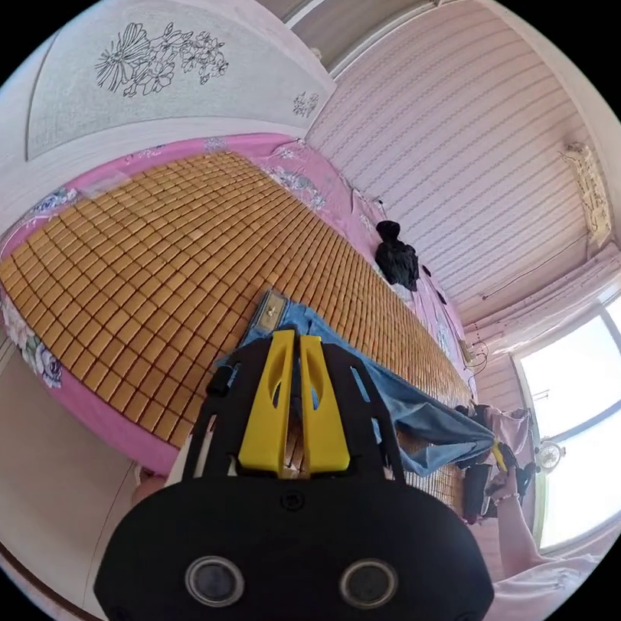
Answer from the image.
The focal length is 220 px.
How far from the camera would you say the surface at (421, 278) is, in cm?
154.9 centimetres
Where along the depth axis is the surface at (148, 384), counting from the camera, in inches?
9.4 inches
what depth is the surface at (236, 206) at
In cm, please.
54.8 centimetres
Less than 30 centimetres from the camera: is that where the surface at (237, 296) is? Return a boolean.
false
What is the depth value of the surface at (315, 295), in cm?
57.1 centimetres
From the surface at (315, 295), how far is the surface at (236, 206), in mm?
336 millimetres
